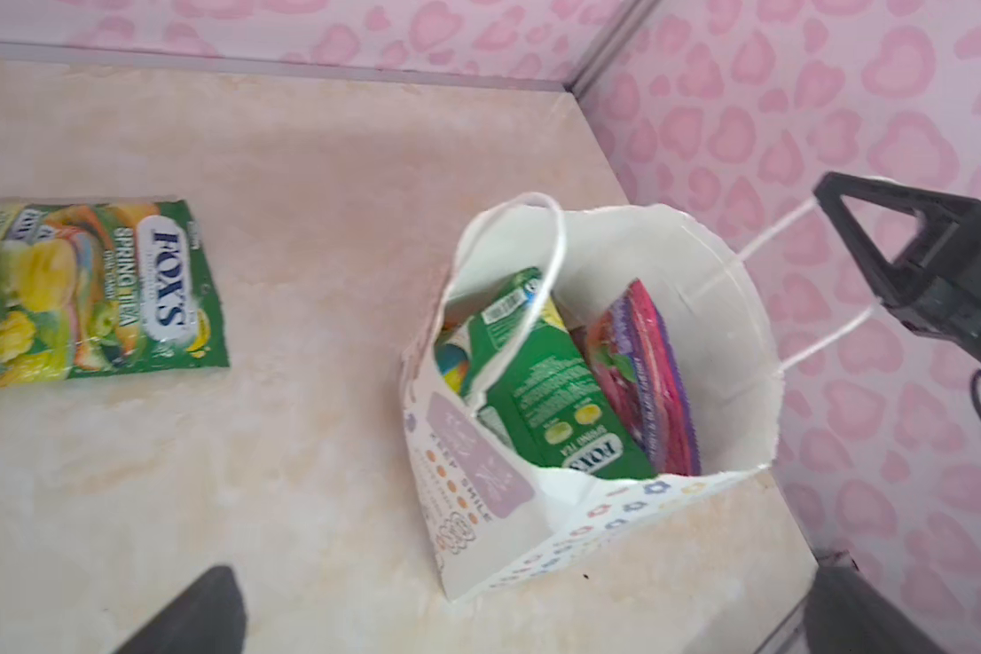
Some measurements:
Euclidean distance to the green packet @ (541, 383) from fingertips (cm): 31.9
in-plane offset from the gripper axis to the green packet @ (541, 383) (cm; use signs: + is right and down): [1.7, 16.8]
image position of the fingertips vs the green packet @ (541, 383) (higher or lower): lower
